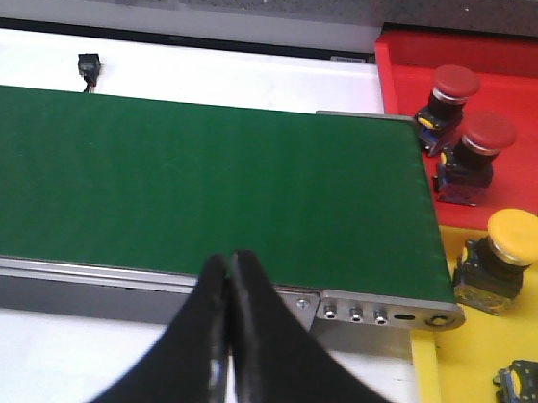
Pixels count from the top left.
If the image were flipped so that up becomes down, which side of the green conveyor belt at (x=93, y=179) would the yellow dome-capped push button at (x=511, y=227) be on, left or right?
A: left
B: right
B
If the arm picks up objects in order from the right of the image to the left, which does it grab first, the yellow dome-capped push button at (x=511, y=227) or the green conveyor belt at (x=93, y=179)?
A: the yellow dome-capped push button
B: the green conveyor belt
A
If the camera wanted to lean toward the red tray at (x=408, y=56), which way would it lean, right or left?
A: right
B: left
A
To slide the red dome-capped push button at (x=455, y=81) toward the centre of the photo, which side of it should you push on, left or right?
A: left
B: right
B
